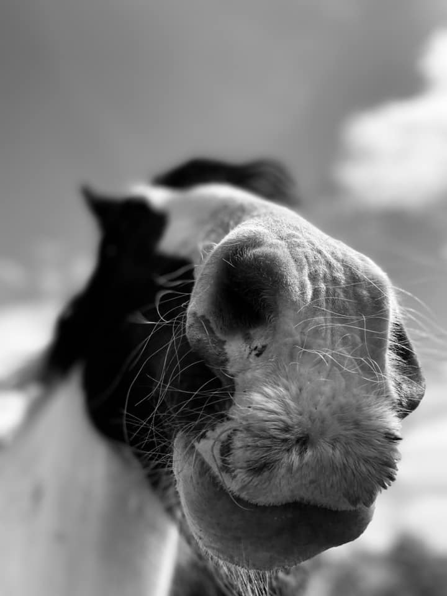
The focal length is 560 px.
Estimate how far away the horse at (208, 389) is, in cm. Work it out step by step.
Endpoints: (84, 186), (377, 497)
True span ≈ 22.6 cm
Apparent span = sqrt((377 - 84)^2 + (497 - 186)^2) = 427 px
Depth = focal length * true span / apparent span = 560 * 22.6 / 427 = 29.6 cm
